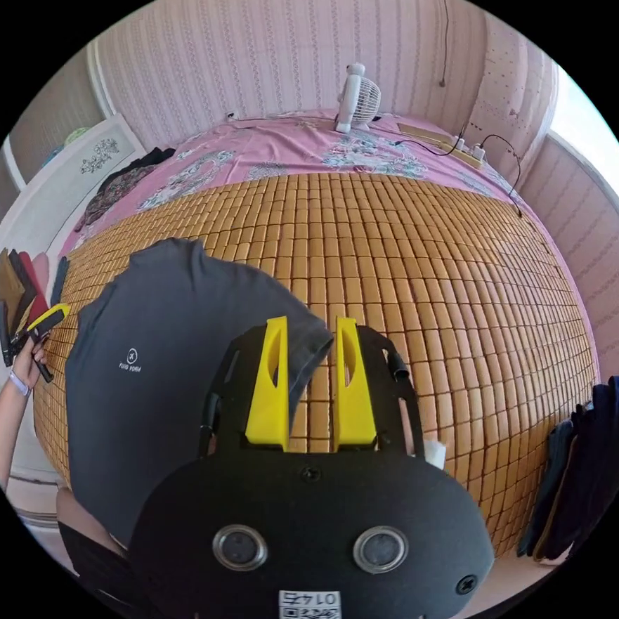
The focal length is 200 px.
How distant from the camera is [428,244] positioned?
305mm

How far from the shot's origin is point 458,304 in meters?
0.251

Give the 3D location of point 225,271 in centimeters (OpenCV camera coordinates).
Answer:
(-13.8, -6.3, 30.3)

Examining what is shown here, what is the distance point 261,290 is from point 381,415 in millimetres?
247

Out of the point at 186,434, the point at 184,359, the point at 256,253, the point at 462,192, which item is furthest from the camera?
the point at 462,192

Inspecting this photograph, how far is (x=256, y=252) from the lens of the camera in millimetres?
321

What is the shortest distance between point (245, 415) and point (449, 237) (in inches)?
16.78

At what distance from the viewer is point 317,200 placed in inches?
14.95

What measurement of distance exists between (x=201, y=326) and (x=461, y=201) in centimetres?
64.6

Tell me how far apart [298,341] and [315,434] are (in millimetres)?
110

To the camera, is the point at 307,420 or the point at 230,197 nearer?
the point at 307,420

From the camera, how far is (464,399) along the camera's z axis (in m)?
0.189

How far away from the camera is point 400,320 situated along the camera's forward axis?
0.247m

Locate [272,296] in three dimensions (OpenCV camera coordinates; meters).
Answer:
(-0.052, -0.018, 0.273)

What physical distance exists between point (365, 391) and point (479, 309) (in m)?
0.303

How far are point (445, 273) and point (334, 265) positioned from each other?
0.185m

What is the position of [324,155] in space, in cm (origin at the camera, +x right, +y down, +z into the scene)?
(4.3, -47.5, 50.3)

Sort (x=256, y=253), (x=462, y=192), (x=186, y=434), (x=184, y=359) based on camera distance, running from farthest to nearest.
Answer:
(x=462, y=192) → (x=256, y=253) → (x=184, y=359) → (x=186, y=434)

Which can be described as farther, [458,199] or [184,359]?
[458,199]

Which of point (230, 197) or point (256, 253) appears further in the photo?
point (230, 197)

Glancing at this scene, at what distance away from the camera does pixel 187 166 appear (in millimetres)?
632

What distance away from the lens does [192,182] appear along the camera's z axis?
0.522m

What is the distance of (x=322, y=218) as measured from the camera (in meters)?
0.352
